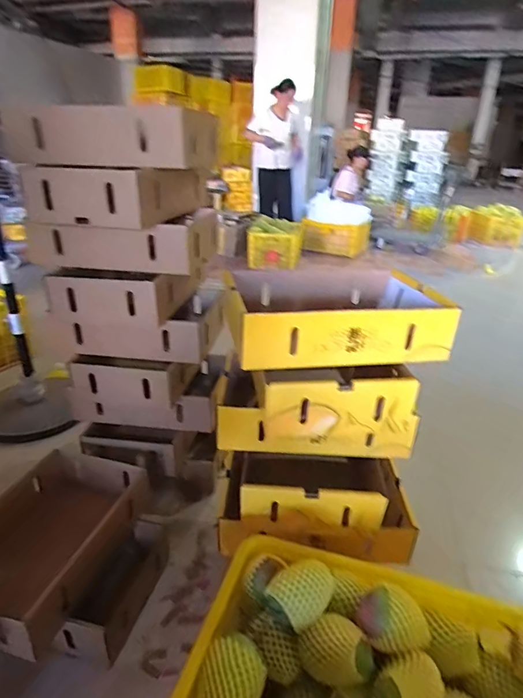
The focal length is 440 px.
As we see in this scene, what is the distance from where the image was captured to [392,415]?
0.82 meters

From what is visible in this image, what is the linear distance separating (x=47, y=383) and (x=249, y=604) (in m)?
1.15

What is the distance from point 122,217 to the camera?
3.050ft

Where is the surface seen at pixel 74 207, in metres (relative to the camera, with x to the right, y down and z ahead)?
(-0.395, -0.297, 0.919)

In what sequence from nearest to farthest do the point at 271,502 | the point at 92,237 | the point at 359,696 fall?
the point at 359,696
the point at 271,502
the point at 92,237

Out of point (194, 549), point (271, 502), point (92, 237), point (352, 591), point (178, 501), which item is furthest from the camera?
point (178, 501)

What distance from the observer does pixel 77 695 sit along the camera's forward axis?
81.5 cm

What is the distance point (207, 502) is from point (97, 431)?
0.37 m

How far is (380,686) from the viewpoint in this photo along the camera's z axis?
1.971ft

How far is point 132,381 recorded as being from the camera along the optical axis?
3.566ft

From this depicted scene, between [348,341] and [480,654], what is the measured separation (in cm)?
53.2

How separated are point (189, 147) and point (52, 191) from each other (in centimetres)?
30.8

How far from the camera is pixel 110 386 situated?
1.11 metres

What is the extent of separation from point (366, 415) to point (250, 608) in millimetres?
381

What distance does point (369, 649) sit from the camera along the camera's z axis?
24.54 inches

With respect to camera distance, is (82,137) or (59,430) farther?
(59,430)

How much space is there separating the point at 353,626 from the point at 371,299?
721 mm

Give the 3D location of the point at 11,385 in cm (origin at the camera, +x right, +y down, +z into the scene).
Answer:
(-93.9, 13.8, 164.1)

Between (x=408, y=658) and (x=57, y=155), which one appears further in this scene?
(x=57, y=155)

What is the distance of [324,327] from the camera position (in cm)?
80.1

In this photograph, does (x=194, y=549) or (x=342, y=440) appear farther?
(x=194, y=549)

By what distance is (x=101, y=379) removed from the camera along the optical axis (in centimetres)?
109.9

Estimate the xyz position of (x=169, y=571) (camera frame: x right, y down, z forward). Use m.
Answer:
(-0.222, 0.535, 1.053)
